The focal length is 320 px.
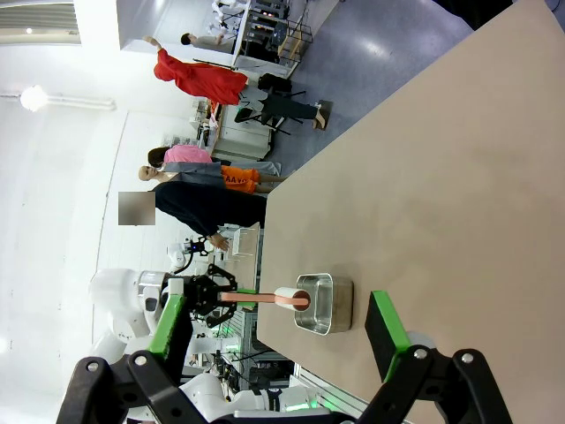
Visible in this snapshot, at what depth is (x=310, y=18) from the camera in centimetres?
362.7

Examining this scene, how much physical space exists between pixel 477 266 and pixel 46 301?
4.93 metres

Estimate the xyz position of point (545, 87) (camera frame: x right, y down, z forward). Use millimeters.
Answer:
(323, -161, 276)

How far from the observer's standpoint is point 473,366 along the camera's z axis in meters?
0.10

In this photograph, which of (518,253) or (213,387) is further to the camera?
(213,387)

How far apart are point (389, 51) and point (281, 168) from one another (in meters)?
2.11

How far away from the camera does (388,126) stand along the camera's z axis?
0.60m

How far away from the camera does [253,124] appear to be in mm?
4148

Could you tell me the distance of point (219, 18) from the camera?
11.841 feet

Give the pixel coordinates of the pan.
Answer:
(320,303)

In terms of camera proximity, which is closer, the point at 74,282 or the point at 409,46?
the point at 409,46

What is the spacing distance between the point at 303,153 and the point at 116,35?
267.8 centimetres

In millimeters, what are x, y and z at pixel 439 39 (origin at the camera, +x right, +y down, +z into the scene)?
(891, -1026, 1489)

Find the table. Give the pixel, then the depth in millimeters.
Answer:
(441, 177), 451 millimeters

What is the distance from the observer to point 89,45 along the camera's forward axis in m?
3.07

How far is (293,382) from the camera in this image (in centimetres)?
112.5

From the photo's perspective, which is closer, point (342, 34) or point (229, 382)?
point (229, 382)

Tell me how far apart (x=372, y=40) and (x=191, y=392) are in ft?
8.45

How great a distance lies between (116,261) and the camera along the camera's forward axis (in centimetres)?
406.8
